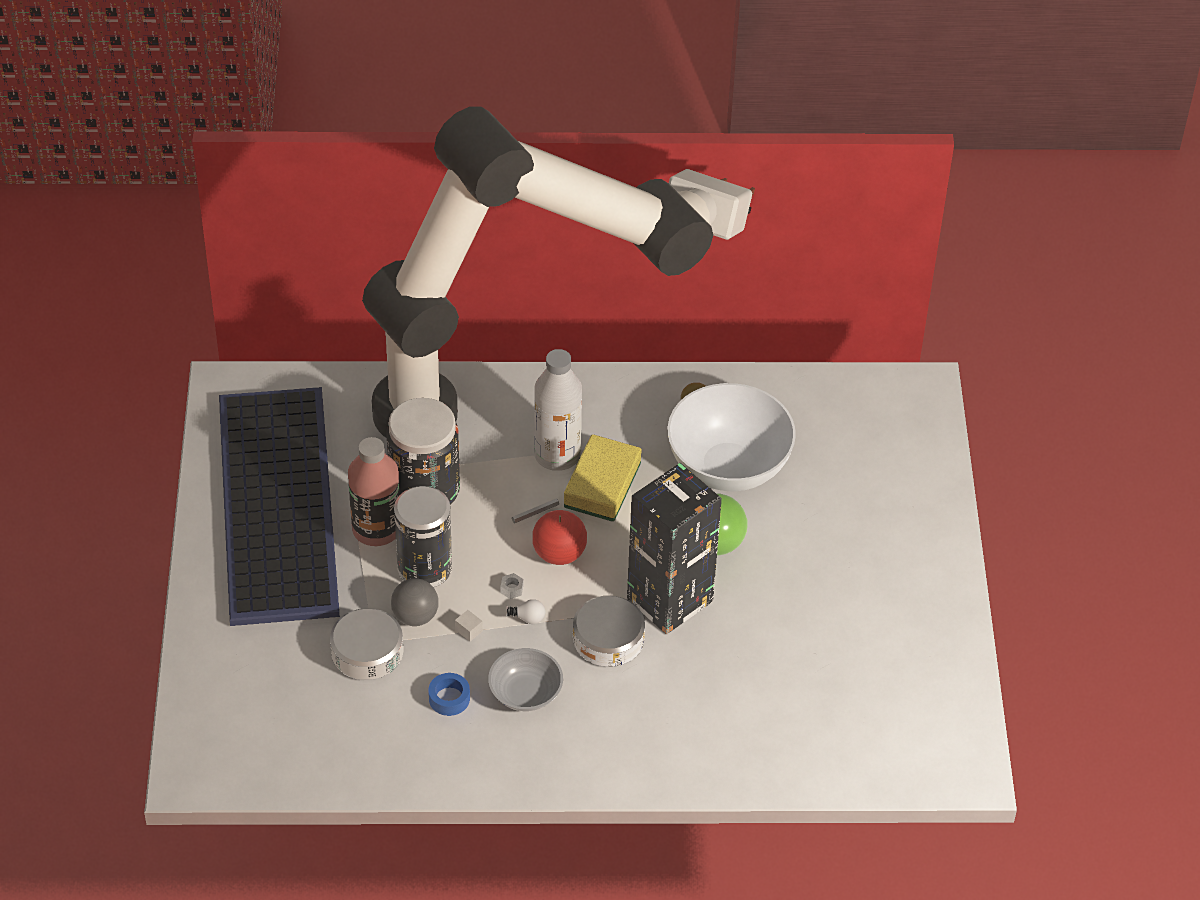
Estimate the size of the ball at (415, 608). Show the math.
Physical size ≈ 5.5 cm
Opposite edges: (415, 578), (415, 625)
Size in the image = 625 - 578 = 47 px
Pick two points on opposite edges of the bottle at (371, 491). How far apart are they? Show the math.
Physical size ≈ 5.9 cm
Opposite edges: (349, 493), (398, 490)
Size in the image = √((398 - 349)² + (493 - 490)²) = 49 px
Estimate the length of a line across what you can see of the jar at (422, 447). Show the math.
Physical size ≈ 10.5 cm
Opposite edges: (421, 398), (423, 485)
Size in the image = √((423 - 421)² + (485 - 398)²) = 87 px
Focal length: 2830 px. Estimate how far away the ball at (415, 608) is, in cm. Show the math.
Distance from the camera = focal length × physical size / size in the image = 2830 × 5.5 / 47 = 331.2 cm
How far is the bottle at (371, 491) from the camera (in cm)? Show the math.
Distance from the camera = focal length × physical size / size in the image = 2830 × 5.9 / 49 = 340.8 cm
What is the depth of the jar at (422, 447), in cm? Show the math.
Distance from the camera = focal length × physical size / size in the image = 2830 × 10.5 / 87 = 341.6 cm
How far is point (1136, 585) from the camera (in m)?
4.43
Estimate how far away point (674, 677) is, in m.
3.33
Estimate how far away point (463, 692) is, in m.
3.29
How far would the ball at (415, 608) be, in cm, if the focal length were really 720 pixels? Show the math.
Distance from the camera = focal length × physical size / size in the image = 720 × 5.5 / 47 = 84.3 cm
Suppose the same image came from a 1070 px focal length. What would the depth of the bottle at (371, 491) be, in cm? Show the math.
Distance from the camera = focal length × physical size / size in the image = 1070 × 5.9 / 49 = 128.8 cm
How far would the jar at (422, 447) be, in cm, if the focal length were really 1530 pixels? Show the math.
Distance from the camera = focal length × physical size / size in the image = 1530 × 10.5 / 87 = 184.7 cm
